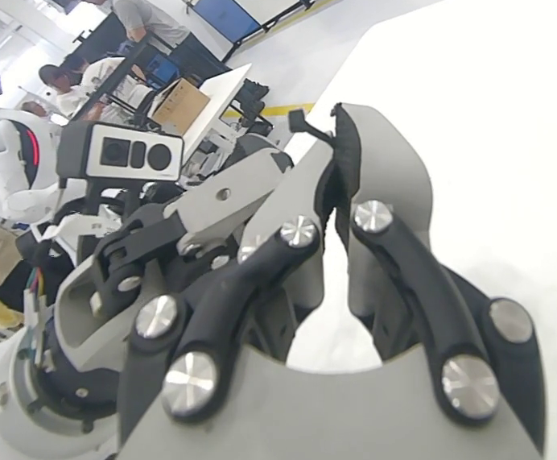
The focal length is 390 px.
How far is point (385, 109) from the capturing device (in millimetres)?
448

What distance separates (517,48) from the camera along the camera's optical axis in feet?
1.000

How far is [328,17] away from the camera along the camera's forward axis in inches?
105.77

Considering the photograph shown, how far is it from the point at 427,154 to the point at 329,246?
5.79 inches

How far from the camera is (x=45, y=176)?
154.9 cm

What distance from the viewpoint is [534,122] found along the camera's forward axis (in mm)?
263

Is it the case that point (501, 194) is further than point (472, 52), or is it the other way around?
point (472, 52)

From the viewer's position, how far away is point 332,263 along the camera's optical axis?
397 millimetres

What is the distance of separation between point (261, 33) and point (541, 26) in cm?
457.0

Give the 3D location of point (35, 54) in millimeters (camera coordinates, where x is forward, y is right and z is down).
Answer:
(4682, -3005, -2226)

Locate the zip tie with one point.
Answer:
(302, 125)

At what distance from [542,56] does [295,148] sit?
394 millimetres

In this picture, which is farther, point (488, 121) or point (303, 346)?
point (303, 346)

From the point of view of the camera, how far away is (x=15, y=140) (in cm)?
141.8

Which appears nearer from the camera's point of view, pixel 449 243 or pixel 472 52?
pixel 449 243

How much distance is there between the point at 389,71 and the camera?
48.4 centimetres

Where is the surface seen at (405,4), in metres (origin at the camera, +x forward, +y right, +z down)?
(1.833, 0.760, -1.337)

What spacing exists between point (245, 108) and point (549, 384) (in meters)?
2.252
